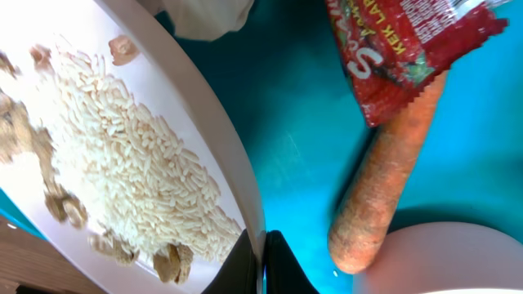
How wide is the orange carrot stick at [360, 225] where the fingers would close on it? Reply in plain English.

About 0.8 inches.

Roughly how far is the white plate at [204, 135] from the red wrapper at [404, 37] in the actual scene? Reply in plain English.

Approximately 3.0 inches.

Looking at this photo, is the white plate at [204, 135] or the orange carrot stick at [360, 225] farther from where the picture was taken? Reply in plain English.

The orange carrot stick, by depth.

